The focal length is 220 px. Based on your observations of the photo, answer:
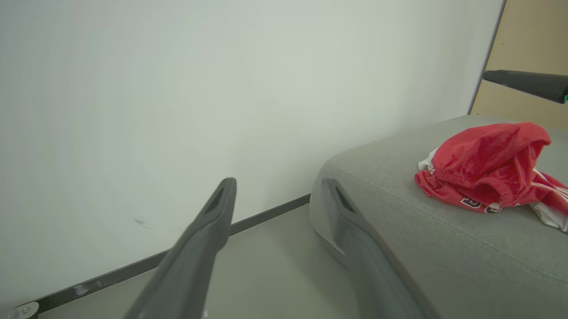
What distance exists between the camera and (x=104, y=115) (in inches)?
18.37

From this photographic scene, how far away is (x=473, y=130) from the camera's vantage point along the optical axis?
39.4 centimetres

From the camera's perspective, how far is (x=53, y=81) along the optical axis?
400 mm

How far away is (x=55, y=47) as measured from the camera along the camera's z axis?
1.259 feet

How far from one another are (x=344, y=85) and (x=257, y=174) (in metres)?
0.461

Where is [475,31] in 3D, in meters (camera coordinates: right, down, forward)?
(1.166, -0.740, 1.236)

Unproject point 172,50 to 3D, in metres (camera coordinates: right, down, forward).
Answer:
(-0.253, -0.238, 0.493)

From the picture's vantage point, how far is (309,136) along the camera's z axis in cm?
81.5

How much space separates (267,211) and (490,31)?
183.9 cm

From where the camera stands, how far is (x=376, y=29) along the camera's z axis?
0.792 meters

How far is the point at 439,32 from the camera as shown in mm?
1025

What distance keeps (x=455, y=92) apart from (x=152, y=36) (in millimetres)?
1698

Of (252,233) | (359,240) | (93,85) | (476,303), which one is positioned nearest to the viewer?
(359,240)

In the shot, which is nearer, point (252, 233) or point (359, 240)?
point (359, 240)

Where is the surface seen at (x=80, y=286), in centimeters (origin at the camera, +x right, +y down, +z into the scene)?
(-54.0, 35.6, 54.9)

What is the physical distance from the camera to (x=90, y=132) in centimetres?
46.2

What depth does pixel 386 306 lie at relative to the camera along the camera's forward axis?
55 millimetres

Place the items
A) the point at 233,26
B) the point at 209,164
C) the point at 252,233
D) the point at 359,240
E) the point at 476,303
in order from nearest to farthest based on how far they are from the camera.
the point at 359,240, the point at 476,303, the point at 233,26, the point at 209,164, the point at 252,233

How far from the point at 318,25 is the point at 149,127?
563mm

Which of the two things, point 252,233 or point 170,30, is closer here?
point 170,30

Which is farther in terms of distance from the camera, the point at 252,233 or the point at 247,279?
the point at 252,233

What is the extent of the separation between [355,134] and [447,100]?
33.99 inches

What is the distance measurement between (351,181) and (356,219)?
46.5cm
